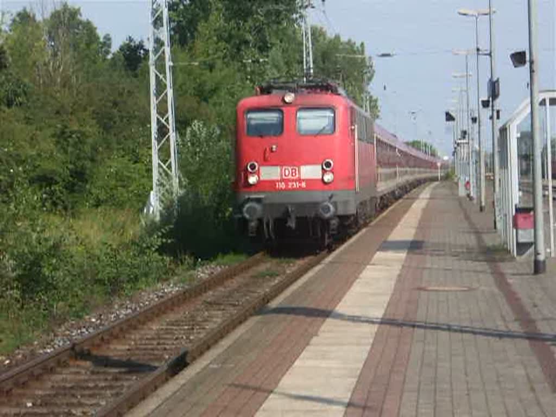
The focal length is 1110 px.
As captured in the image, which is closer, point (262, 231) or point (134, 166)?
point (262, 231)

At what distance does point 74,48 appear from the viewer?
72.5m

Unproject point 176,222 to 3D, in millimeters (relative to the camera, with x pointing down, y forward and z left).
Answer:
(335, 25828, 2360)

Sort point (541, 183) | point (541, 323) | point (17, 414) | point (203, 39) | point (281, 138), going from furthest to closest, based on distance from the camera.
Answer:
point (203, 39) → point (281, 138) → point (541, 183) → point (541, 323) → point (17, 414)

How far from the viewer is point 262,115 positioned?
23391 mm

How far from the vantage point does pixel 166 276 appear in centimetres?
2181

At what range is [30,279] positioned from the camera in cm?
1773

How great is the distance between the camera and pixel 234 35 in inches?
2377

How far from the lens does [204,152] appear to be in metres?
30.3

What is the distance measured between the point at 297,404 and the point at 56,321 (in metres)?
7.75

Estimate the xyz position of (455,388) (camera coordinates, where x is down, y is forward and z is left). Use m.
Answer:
(1.53, 9.40, -1.50)

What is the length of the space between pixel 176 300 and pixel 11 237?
2.93 meters

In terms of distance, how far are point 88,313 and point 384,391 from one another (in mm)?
8282

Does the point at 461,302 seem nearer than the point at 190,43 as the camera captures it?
Yes

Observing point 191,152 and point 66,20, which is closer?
point 191,152

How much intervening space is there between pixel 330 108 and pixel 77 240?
233 inches

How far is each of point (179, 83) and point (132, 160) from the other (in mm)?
11037

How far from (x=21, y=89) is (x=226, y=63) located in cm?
1503

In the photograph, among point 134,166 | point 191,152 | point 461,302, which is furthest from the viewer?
point 134,166

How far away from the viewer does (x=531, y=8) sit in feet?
60.3

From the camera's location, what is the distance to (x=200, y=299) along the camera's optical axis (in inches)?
695

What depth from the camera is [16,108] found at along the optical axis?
41125mm

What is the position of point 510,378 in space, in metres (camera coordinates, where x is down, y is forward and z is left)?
(1.50, 9.77, -2.05)
